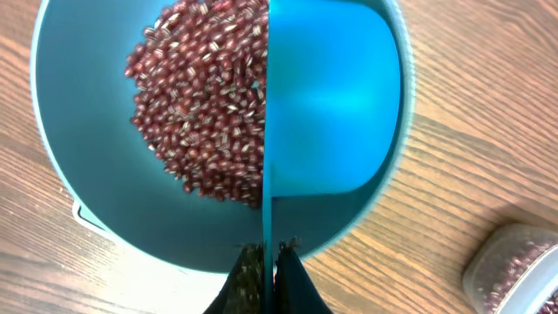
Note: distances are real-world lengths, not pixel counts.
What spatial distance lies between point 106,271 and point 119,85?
0.596 ft

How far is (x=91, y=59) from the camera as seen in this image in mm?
145

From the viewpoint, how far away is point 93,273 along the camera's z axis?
10.01 inches

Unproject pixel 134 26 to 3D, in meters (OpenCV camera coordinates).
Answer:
(-0.080, -0.072, 0.157)

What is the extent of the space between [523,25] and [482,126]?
0.257 ft

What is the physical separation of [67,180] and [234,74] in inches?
3.96

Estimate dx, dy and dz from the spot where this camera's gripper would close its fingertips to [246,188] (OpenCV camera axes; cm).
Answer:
(-2.0, -1.3, 9.0)

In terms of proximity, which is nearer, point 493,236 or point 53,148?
point 53,148

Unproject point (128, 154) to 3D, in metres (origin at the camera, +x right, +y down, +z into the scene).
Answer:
(-0.089, 0.000, 0.169)

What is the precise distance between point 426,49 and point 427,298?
21.6 centimetres

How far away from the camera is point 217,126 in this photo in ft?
0.568

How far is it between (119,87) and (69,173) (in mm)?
58

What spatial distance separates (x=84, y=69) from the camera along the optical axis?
0.142 meters

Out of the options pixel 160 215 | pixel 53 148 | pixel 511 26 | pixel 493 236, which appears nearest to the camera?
pixel 53 148

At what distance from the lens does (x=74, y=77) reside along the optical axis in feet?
0.455

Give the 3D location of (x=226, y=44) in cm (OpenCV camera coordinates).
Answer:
(-2.9, -6.4, 16.2)

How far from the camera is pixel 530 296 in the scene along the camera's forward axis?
0.174 meters

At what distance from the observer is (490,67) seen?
0.216 metres

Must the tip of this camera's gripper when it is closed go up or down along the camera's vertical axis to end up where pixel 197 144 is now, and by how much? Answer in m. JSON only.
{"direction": "up", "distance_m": 0.042}

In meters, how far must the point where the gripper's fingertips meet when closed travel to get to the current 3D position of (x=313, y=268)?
0.172

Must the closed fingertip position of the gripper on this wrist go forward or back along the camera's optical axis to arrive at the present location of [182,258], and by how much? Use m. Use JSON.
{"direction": "forward", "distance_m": 0.048}

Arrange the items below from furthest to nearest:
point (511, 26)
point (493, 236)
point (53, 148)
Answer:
point (493, 236)
point (511, 26)
point (53, 148)

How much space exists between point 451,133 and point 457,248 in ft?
0.336

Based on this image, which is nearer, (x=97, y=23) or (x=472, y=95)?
(x=97, y=23)

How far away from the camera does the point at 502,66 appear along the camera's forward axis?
0.709 feet

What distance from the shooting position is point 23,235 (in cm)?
24.8
